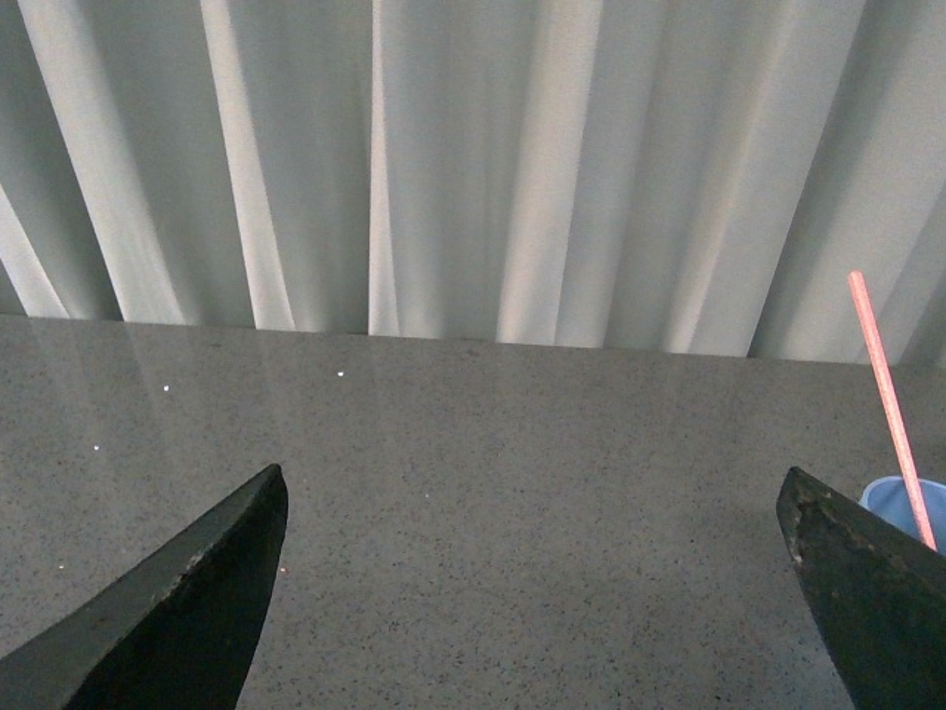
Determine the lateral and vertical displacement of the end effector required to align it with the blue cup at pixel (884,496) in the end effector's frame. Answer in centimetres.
24.1 cm to the right; 17.6 cm down
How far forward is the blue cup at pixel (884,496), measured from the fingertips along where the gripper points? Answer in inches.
7.4 in
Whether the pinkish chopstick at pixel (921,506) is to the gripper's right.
Yes
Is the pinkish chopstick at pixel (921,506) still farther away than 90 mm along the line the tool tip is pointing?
Yes
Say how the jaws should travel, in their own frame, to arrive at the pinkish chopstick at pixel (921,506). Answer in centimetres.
24.2 cm to the right; 16.2 cm down; 16.4 cm forward
